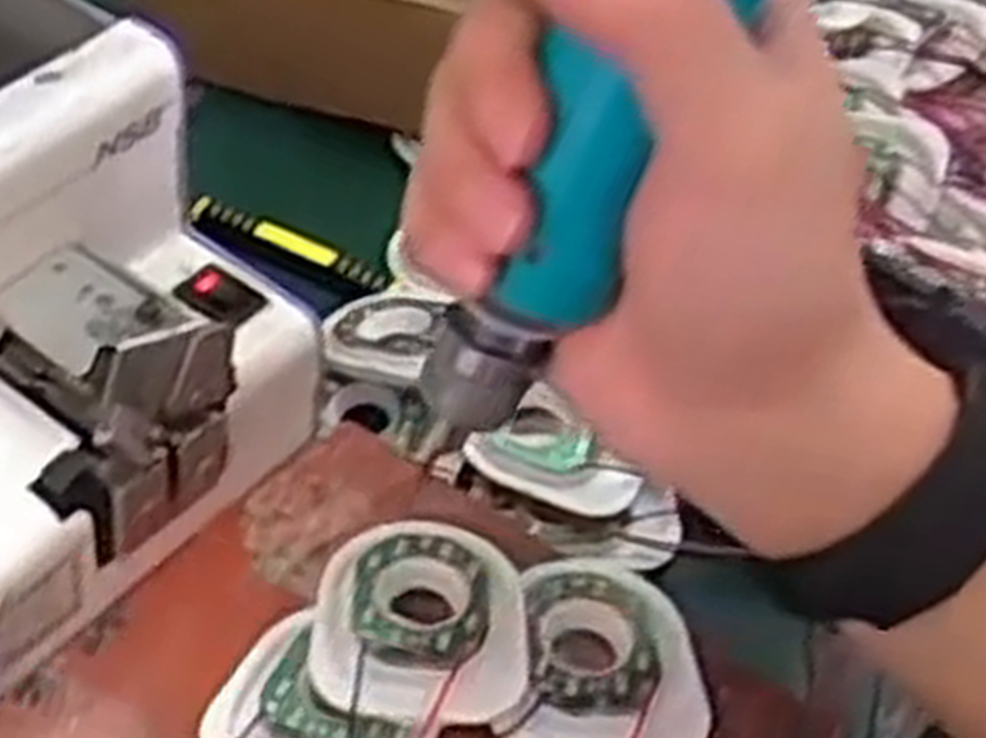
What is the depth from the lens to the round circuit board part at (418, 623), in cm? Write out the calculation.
Edge pixels: (310, 626), (527, 626)
Physical span across the view ≈ 5.1 cm
Span in the image = 527 − 310 = 217 px
Focal length ≈ 1670 px
Distance from the camera = focal length × physical span ÷ span in the image = 1670 × 5.1 ÷ 217 = 39.2 cm
